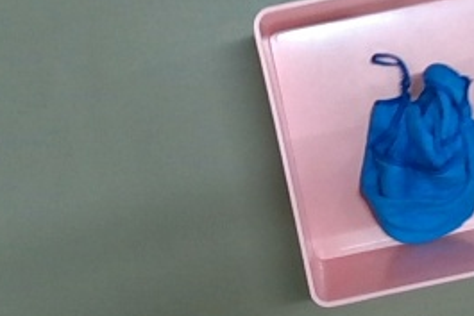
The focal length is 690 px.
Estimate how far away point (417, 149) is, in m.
0.62
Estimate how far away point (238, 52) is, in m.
0.62
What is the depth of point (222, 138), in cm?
63.4
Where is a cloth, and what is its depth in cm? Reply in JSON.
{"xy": [426, 152], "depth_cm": 61.4}
